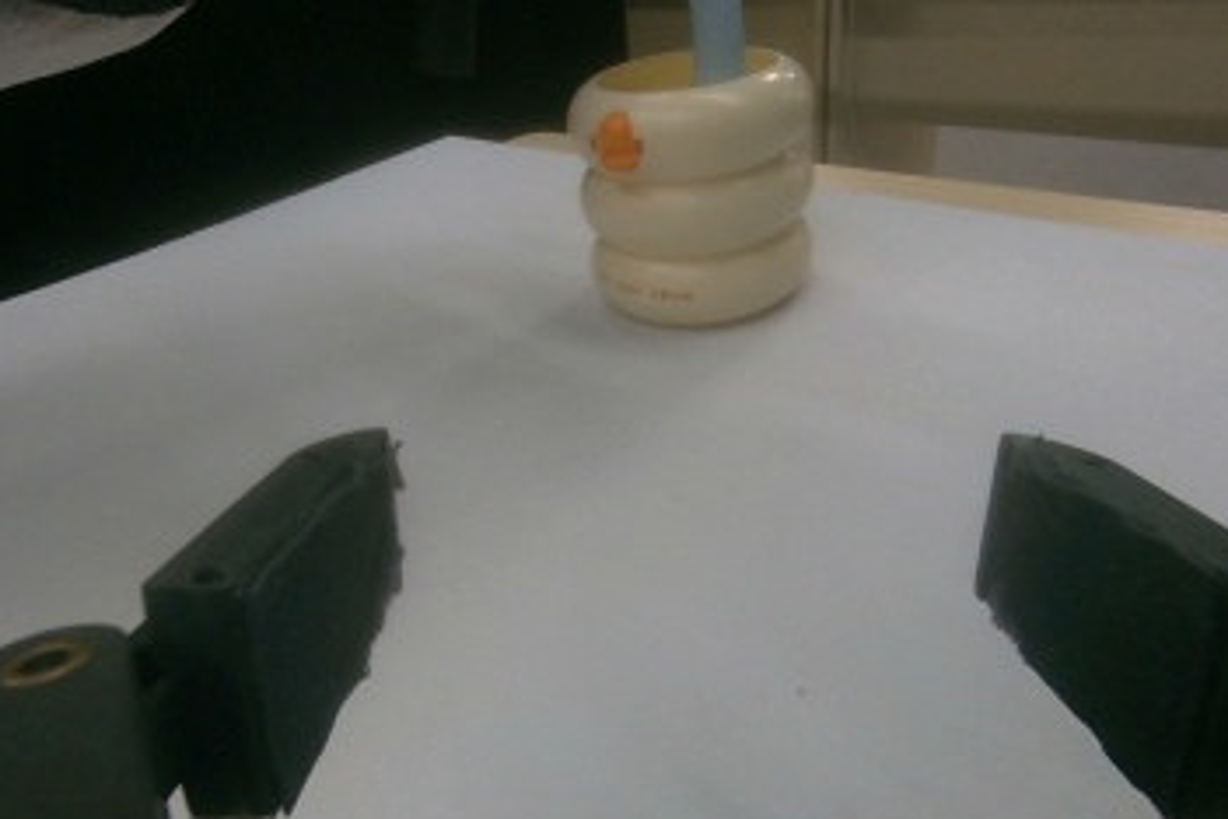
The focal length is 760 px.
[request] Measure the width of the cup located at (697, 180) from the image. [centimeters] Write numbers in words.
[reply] Ten centimetres
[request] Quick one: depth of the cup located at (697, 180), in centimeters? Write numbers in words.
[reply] Thirty centimetres
